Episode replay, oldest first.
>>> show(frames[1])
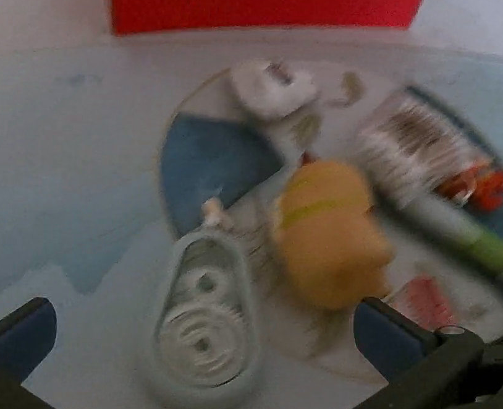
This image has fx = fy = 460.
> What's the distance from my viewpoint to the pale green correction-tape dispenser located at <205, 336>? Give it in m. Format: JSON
{"value_m": 0.180}
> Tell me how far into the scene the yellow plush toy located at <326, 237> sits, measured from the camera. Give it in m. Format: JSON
{"value_m": 0.183}
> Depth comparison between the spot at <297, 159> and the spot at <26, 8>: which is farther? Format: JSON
{"value": "spot at <26, 8>"}
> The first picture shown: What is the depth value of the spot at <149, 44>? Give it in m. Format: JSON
{"value_m": 0.320}
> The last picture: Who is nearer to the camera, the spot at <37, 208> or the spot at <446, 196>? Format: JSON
{"value": "spot at <37, 208>"}
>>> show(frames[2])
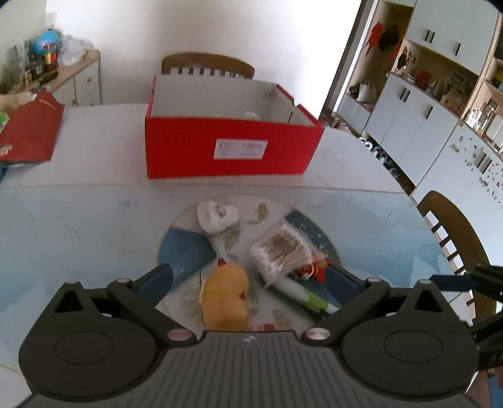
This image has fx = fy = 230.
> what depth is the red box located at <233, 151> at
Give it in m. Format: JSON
{"value_m": 0.346}
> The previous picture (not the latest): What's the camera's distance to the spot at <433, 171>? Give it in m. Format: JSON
{"value_m": 0.238}
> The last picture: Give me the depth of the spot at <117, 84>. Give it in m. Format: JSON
{"value_m": 0.943}
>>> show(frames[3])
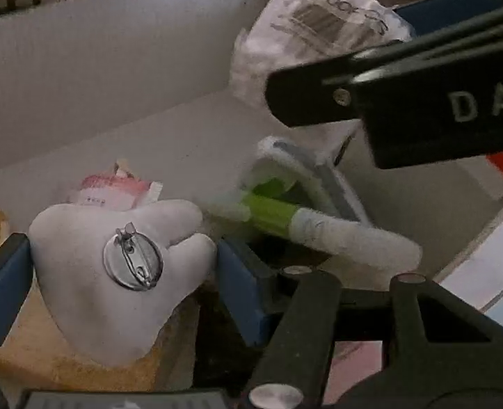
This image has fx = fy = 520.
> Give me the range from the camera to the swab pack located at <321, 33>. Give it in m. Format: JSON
{"value_m": 0.178}
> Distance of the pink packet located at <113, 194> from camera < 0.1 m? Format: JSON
{"value": false}
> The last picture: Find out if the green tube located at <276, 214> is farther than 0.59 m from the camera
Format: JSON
{"value": false}
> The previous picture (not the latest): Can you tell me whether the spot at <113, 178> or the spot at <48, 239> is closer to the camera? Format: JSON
{"value": "spot at <48, 239>"}
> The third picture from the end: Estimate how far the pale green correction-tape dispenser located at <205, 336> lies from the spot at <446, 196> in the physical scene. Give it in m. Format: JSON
{"value_m": 0.172}
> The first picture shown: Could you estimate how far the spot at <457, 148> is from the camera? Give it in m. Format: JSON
{"value_m": 0.254}
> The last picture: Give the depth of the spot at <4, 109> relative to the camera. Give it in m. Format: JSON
{"value_m": 0.262}
